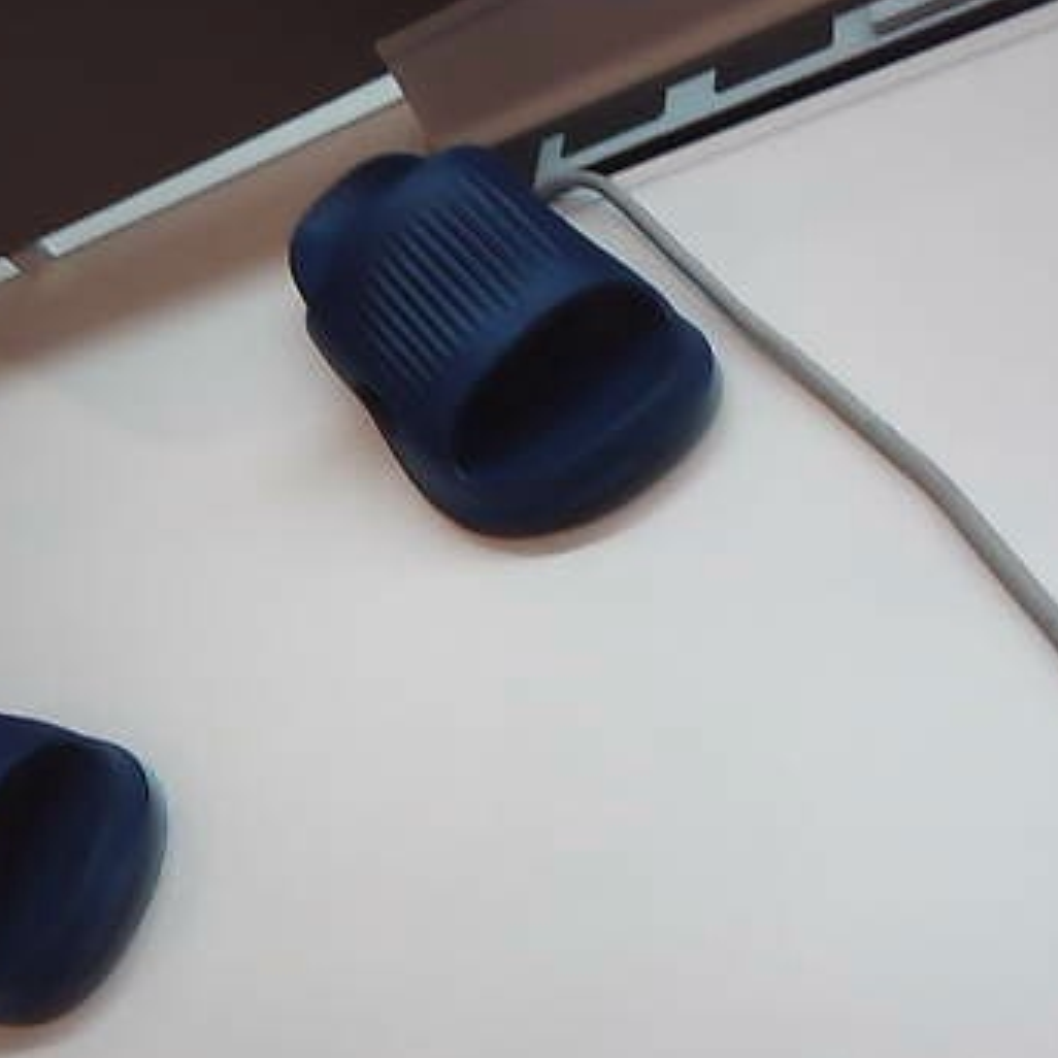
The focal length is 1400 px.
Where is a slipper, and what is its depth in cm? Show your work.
Pixel: (524, 375)
Endpoints: (388, 439), (587, 239)
Apparent size = sqrt((587 - 388)^2 + (439 - 239)^2) = 282 px
Real size: about 10.7 cm
Depth = focal length * real size / apparent size = 1400 * 10.7 / 282 = 53.1 cm
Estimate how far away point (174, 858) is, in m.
0.515
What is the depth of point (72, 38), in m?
0.765
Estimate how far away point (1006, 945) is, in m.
0.335
